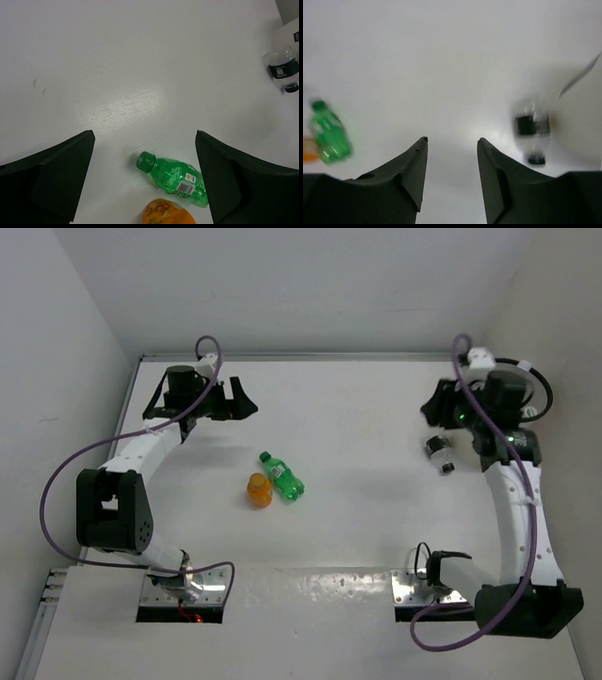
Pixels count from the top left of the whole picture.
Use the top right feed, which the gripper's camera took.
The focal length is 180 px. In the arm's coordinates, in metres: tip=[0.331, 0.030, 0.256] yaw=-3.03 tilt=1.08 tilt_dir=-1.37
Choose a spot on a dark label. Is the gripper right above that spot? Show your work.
Dark label: at (530, 128)
Where the gripper would land: (474, 149)
Error right in the picture ≈ 0.113 m
Error up in the picture ≈ 0.037 m
Picture right, in the arm's axes = (cos(yaw), sin(yaw)) = (cos(-3.03), sin(-3.03)) = (-0.994, -0.111)
Picture up, in the arm's axes = (-sin(yaw), cos(yaw)) = (0.111, -0.994)
Move = error right · picture right + error up · picture up = 0.113 · (-0.994, -0.111) + 0.037 · (0.111, -0.994) = (-0.108, -0.049) m
New position = tip + move = (0.331, 0.030) + (-0.108, -0.049) = (0.223, -0.019) m
Length of the move = √((-0.108)² + (-0.049)²) = 0.119 m
Lined up (within 0.02 m)? 0.119 ≥ 0.02, so no
